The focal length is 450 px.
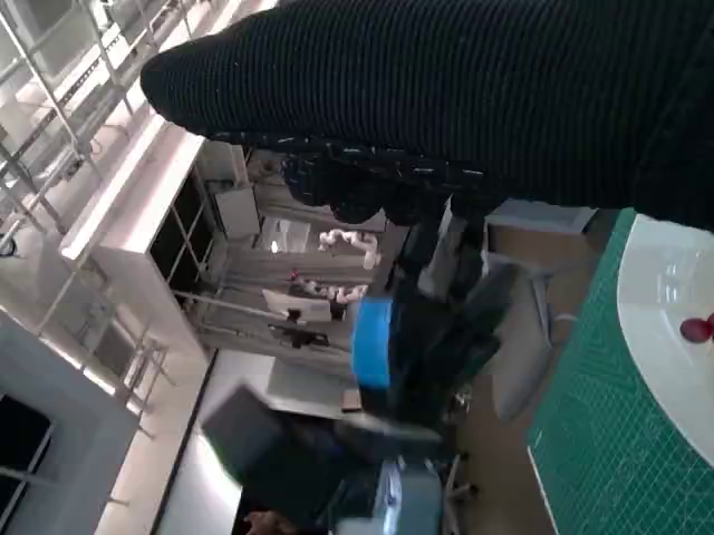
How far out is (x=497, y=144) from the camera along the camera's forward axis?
0.063m

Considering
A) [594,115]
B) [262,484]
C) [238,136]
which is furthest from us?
[262,484]

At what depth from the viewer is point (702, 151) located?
0.171 feet

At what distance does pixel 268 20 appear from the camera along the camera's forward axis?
7.1 cm

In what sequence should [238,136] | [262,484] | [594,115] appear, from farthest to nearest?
[262,484] > [238,136] > [594,115]

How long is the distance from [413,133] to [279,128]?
23mm

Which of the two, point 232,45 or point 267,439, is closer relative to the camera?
point 232,45

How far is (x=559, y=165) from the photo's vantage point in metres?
0.061

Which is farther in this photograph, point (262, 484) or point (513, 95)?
point (262, 484)

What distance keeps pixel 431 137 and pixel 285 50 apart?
0.087 ft

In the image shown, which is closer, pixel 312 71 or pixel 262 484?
pixel 312 71

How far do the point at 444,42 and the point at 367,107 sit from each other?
0.014m

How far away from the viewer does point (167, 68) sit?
0.077 m

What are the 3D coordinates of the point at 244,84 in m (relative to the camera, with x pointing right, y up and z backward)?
(-0.018, 0.029, -0.072)

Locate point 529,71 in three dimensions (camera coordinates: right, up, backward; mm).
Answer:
(23, 25, -58)

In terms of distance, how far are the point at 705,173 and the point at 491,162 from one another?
25 mm

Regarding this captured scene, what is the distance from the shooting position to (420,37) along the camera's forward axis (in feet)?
0.206

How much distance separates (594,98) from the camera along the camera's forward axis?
56 millimetres

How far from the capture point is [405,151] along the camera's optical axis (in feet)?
0.227

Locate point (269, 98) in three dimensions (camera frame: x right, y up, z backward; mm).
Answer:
(-14, 27, -72)

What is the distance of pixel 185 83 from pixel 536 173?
59mm

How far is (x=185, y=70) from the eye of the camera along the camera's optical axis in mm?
76
